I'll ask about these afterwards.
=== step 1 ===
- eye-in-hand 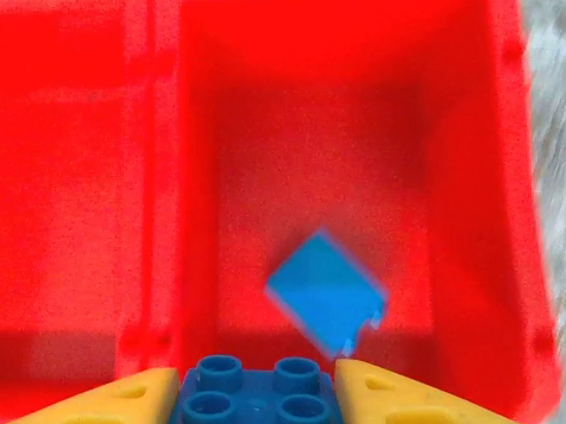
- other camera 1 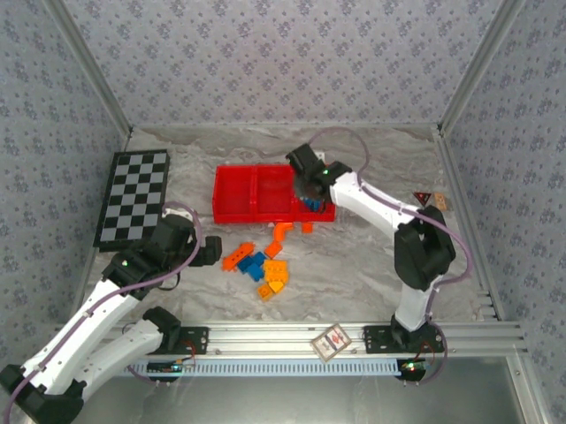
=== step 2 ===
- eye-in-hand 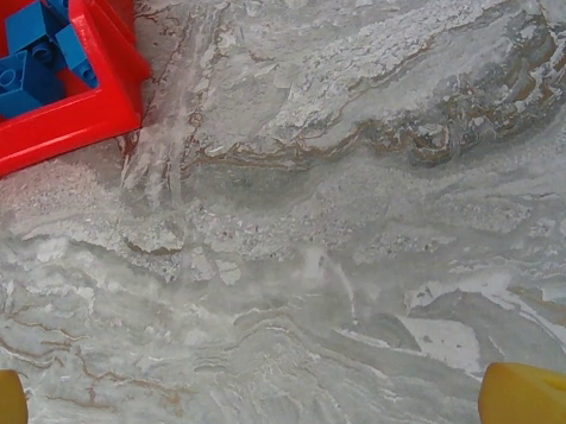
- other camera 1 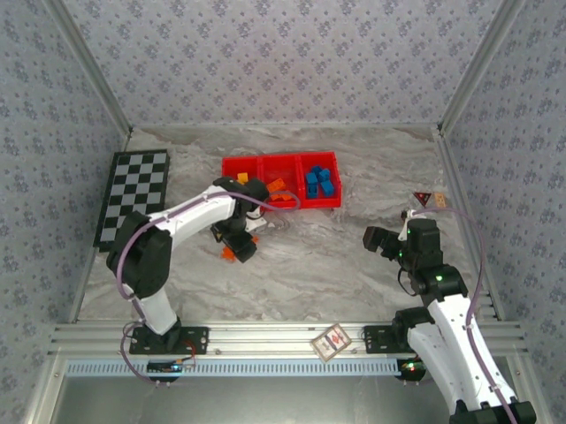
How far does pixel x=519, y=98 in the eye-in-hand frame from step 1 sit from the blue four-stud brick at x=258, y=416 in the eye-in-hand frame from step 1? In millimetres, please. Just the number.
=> 131
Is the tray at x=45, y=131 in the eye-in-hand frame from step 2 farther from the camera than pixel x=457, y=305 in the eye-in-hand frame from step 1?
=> Yep
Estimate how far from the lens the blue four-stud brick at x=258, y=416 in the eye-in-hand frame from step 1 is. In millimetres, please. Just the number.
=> 74
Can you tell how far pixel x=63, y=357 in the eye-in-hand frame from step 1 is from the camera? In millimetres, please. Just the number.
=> 214
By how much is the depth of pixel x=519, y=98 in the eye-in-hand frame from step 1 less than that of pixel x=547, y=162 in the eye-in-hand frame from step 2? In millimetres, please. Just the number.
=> 73
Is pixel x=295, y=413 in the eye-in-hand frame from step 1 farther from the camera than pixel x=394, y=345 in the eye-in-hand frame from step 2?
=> Nope
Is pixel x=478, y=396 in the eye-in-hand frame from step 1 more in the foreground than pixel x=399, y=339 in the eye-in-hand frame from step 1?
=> Yep
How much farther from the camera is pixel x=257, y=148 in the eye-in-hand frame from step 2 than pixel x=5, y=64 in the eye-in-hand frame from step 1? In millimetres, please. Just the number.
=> 73
